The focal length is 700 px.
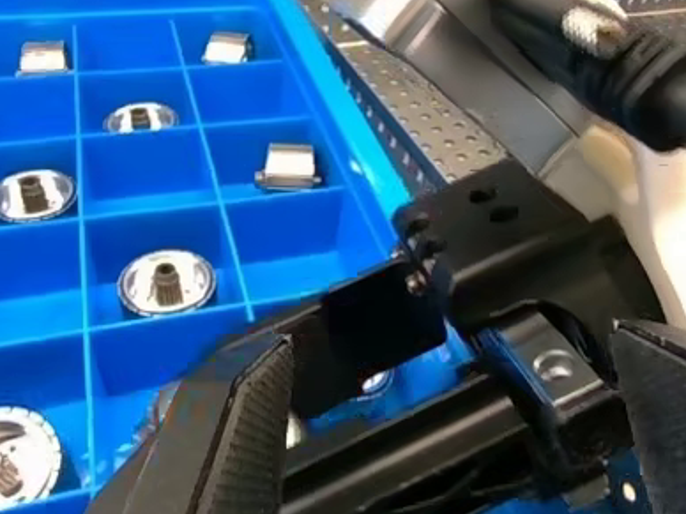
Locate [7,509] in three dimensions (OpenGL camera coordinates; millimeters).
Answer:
(-83, -63, -177)

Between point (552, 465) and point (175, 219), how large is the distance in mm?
185

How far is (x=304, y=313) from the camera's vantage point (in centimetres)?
16.5

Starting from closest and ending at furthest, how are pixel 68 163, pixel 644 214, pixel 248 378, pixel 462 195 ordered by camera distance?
pixel 248 378
pixel 644 214
pixel 462 195
pixel 68 163

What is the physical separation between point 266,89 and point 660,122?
0.914ft

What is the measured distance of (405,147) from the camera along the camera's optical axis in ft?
1.077

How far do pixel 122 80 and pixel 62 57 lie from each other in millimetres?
44

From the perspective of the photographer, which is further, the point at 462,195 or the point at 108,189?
the point at 108,189

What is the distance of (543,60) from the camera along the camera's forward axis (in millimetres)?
108

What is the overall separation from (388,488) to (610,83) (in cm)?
7.2

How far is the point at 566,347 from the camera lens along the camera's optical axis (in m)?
0.116

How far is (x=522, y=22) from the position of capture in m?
0.105

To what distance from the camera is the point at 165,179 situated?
0.309 m

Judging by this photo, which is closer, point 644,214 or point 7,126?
point 644,214

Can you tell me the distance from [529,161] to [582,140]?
0.011 meters

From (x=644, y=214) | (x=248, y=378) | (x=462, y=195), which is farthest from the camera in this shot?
(x=462, y=195)

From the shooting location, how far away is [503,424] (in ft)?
0.390

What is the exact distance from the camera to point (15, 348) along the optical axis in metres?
0.217

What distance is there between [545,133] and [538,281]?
27 millimetres

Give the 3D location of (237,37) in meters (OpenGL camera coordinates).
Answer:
(-0.054, 0.113, -0.364)

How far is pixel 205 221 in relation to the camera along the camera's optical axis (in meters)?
0.270

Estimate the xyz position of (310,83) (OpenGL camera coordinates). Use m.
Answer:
(-0.014, 0.078, -0.317)

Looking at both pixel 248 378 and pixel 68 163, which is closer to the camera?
pixel 248 378
